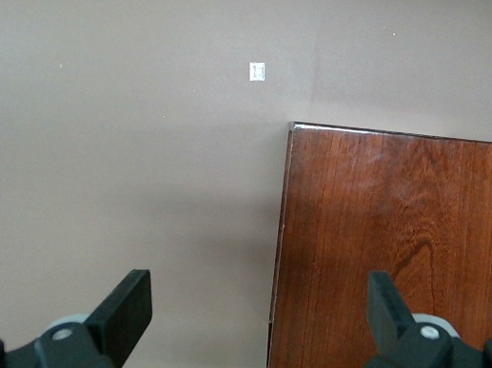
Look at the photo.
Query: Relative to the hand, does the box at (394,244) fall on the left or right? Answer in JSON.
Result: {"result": "right"}
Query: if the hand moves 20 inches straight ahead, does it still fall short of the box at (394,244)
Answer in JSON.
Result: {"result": false}
